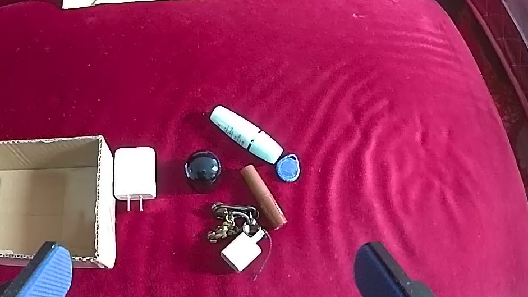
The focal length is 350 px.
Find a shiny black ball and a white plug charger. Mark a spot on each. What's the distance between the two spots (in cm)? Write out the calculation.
Shiny black ball: at (203, 170), depth ≈ 34.5 cm
White plug charger: at (134, 174), depth ≈ 35.2 cm
Offset across the image ≈ 7.2 cm
Depth offset = 35.2 - 34.5 = 0.7 cm
Straight-line distance = √(offset across the image² + depth offset²) = √(7.2² + 0.7²) = 7.2 cm
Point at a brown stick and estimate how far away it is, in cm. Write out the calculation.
Pixel: (264, 197)
Edge pixels: (245, 165), (280, 227)
Apparent span = √((280 - 245)² + (227 - 165)²) = 71 px
Actual span ≈ 7.6 cm
Distance from the camera = focal length × actual span / apparent span = 350 × 7.6 / 71 = 37.5 cm
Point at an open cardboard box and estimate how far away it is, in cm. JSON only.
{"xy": [19, 200], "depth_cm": 34.6}
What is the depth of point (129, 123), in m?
0.40
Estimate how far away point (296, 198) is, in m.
0.37
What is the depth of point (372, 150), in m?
0.41
